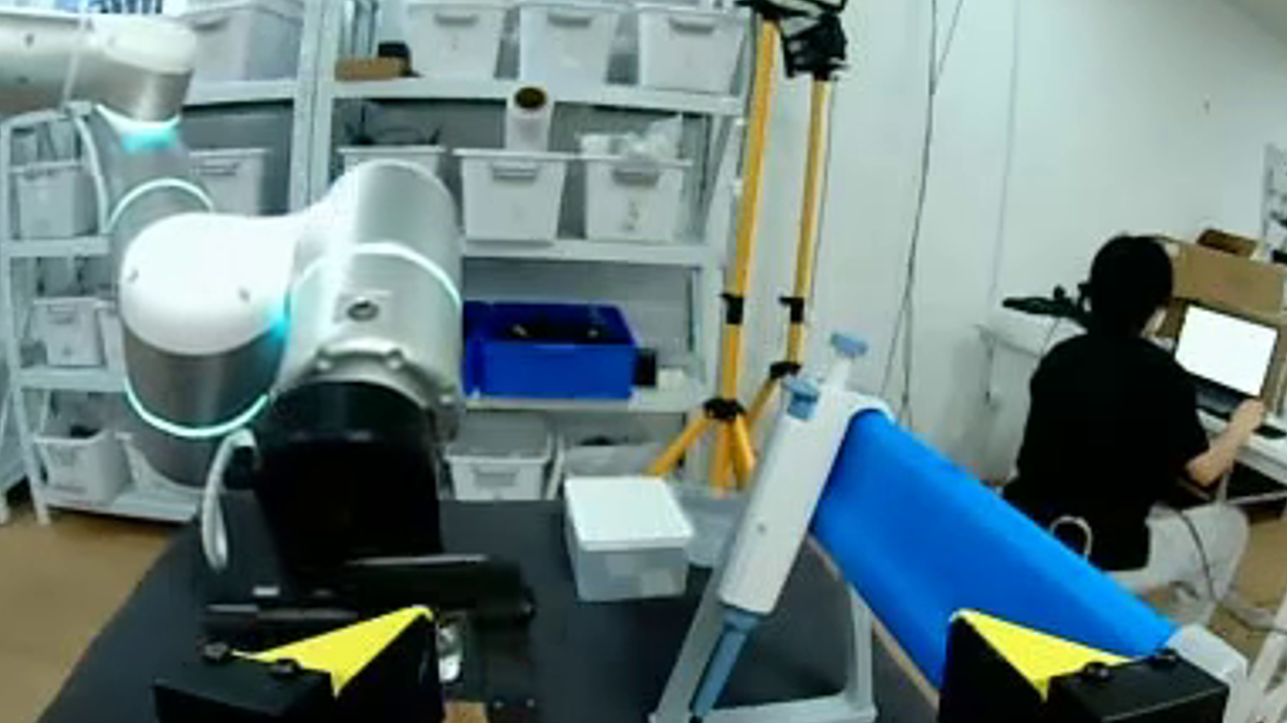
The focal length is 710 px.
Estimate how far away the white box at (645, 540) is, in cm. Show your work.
Physical span ≈ 10.8 cm
Edge pixels: (569, 540), (690, 540)
Span in the image = 690 - 569 = 121 px
Depth = focal length * physical span / span in the image = 710 * 10.8 / 121 = 63.4 cm
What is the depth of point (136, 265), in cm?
29.8
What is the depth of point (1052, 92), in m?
2.608
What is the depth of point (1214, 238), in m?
2.854
